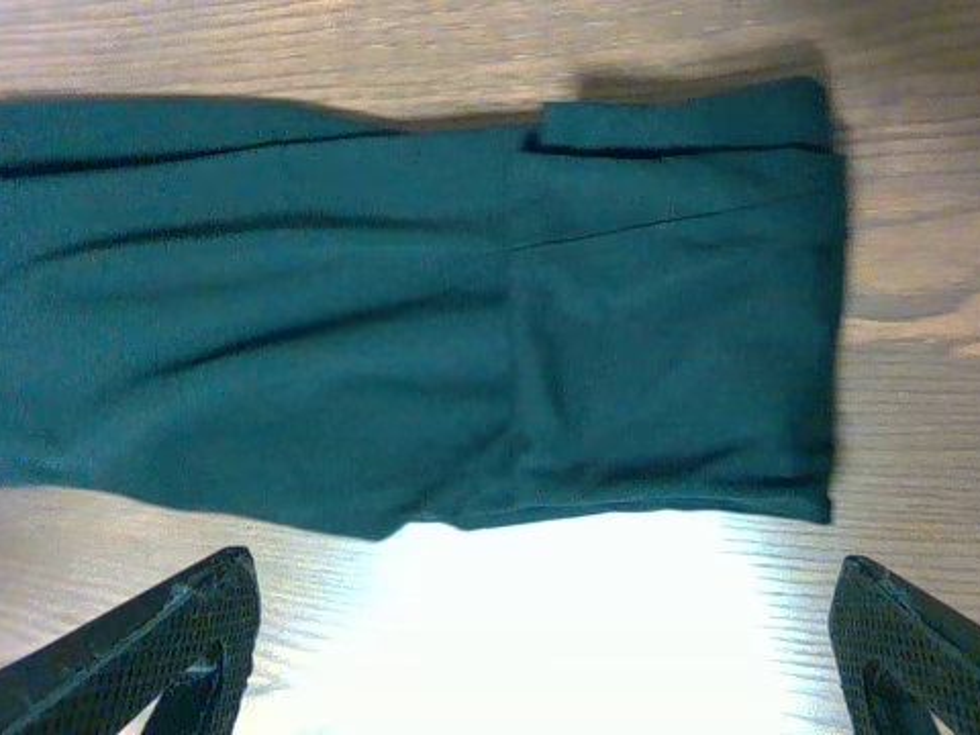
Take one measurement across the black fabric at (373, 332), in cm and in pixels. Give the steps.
Real size ≈ 19.7 cm
Edges: (367, 123), (379, 535)
Size in pixels = √((379 − 367)² + (535 − 123)²) = 412 px
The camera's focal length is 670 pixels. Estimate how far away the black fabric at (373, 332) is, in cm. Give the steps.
Depth = focal length × real size ÷ size in pixels = 670 × 19.7 ÷ 412 = 32.0 cm
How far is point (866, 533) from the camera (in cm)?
27.1
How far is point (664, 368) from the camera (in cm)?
28.1
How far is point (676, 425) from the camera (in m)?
0.283
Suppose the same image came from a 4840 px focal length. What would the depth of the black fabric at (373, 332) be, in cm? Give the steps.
Depth = focal length × real size ÷ size in pixels = 4840 × 19.7 ÷ 412 = 231.4 cm
